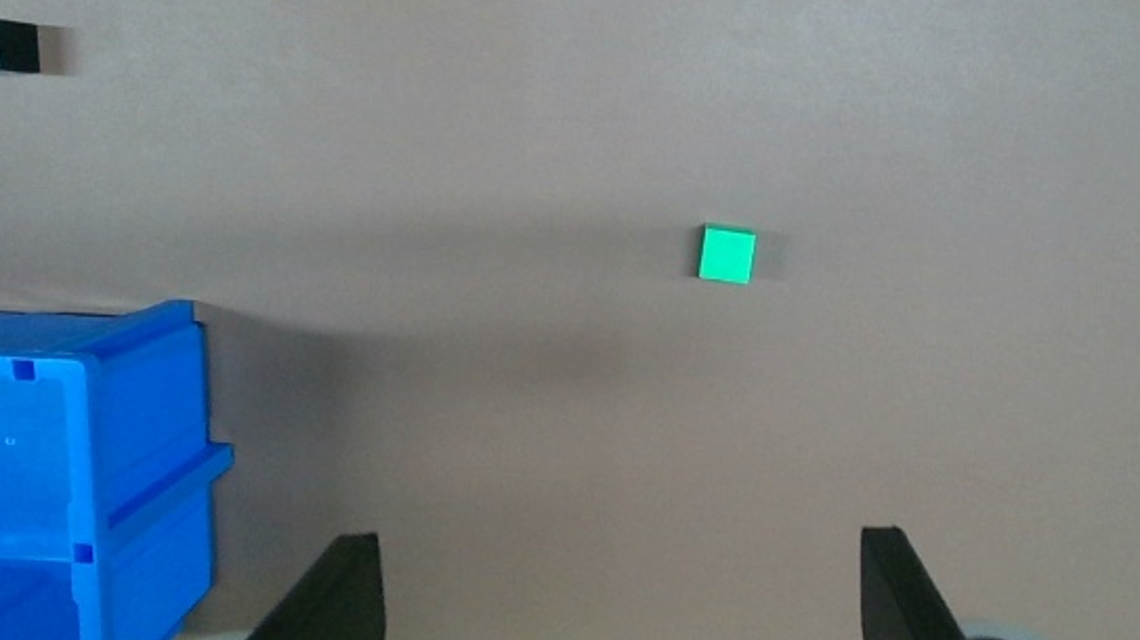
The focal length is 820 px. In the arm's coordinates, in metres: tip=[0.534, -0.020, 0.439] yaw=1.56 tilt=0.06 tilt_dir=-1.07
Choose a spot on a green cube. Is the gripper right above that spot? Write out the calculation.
Green cube: at (729, 246)
Going straight down, the gripper lands at: (688, 242)
Offset right in the image ≈ 0.029 m
Offset up in the image ≈ 0.000 m
Image right, in the arm's axes = (cos(yaw), sin(yaw)) = (cos(1.56), sin(1.56)) = (0.011, 1.000)
Image up, in the arm's axes = (-sin(yaw), cos(yaw)) = (-1.000, 0.011)
Move = offset right × image right + offset up × image up = 0.029 × (0.011, 1.000) + 0.000 × (-1.000, 0.011) = (0.000, 0.029) m
New position = tip + move = (0.534, -0.020) + (0.000, 0.029) = (0.534, 0.009) m
Length of the move = √(0.000² + 0.029²) = 0.029 m
Lined up (within 0.02 m)? 0.029 ≥ 0.02, so no
